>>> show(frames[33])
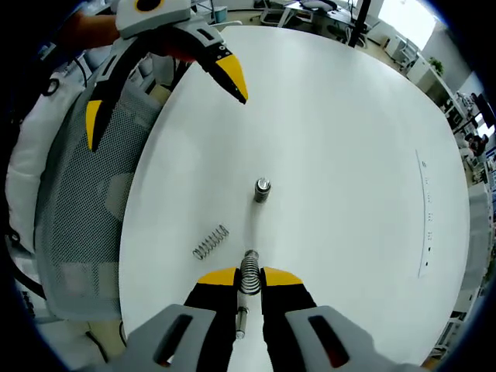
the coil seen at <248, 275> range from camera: 10.3 cm
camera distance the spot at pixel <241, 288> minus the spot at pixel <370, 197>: -10.9 cm
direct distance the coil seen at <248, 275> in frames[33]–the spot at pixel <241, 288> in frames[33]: 1.1 cm
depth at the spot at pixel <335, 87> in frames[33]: 26.0 cm
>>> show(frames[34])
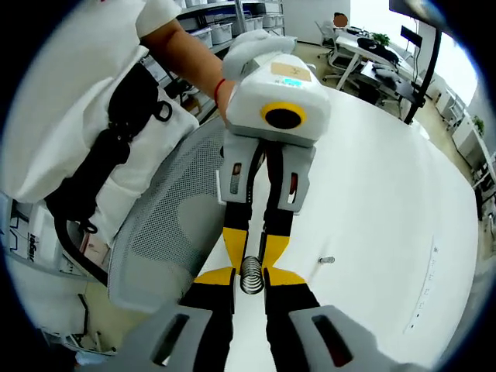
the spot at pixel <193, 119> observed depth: 29.6 cm
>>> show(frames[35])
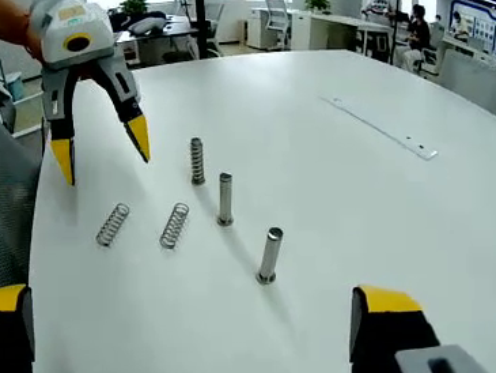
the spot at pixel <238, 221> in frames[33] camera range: 20.2 cm
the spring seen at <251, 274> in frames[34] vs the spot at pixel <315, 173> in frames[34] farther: the spot at pixel <315, 173> in frames[34]
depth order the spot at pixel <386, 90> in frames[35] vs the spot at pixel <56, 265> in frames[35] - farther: the spot at pixel <386, 90> in frames[35]
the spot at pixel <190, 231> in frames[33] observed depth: 20.0 cm
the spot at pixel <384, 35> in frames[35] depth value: 334.6 cm
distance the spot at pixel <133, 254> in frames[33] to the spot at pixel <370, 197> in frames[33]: 37.6 cm
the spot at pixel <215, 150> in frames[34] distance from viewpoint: 31.8 cm
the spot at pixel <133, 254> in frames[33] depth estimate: 19.1 cm
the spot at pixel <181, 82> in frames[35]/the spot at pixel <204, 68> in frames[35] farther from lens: the spot at pixel <204, 68> in frames[35]
